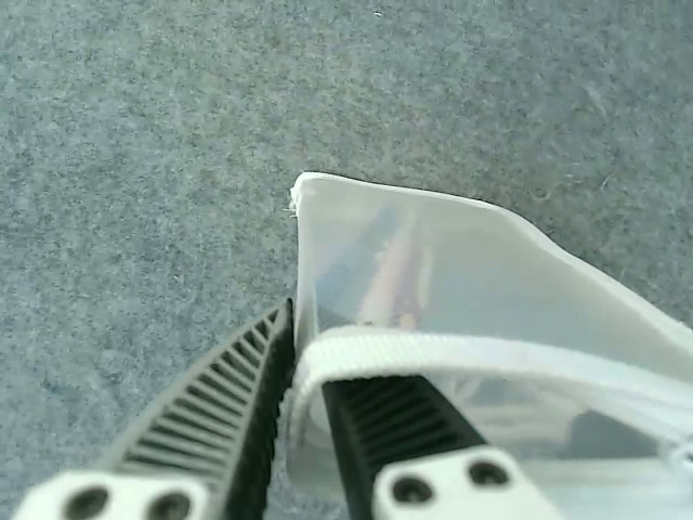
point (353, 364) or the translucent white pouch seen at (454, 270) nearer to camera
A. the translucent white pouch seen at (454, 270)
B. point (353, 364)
B. point (353, 364)
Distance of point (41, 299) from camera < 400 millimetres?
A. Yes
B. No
A. Yes
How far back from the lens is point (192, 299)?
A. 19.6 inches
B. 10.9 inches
B. 10.9 inches
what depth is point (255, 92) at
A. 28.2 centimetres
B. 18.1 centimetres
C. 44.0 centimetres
A. 28.2 centimetres
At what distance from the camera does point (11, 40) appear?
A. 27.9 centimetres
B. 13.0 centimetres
A. 27.9 centimetres
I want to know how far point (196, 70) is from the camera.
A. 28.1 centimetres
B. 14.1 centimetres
A. 28.1 centimetres
